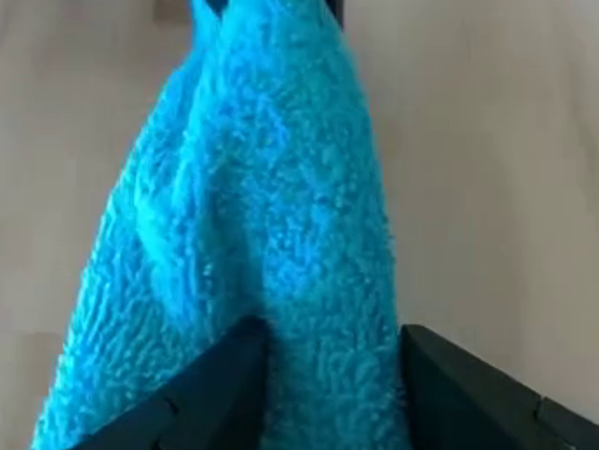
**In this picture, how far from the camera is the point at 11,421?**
4.1 inches

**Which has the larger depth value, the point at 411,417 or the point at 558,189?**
the point at 558,189

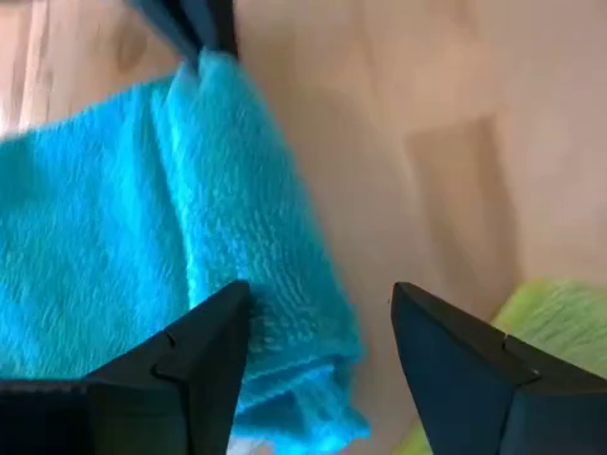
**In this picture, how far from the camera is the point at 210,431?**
2.7 inches

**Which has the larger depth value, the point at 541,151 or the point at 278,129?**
the point at 278,129

